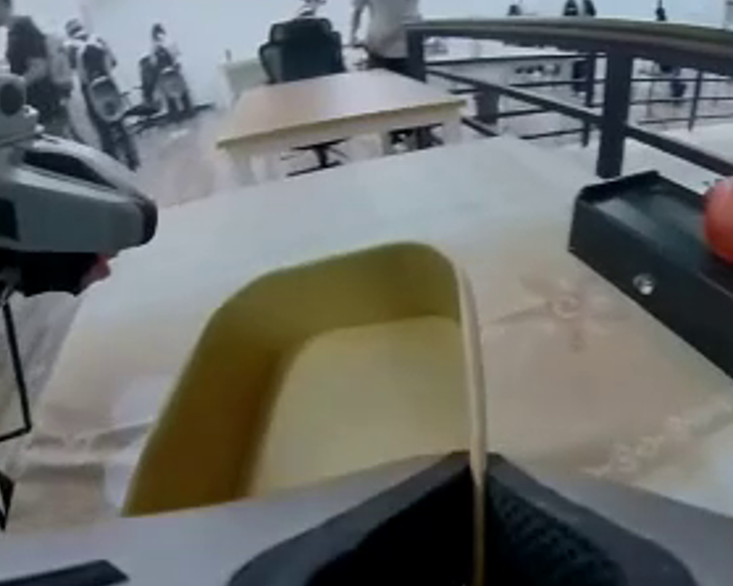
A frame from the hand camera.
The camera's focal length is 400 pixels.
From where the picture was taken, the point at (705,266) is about 25 cm away.
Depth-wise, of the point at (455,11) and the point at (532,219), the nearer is the point at (532,219).
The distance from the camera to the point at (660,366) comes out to 27 cm.
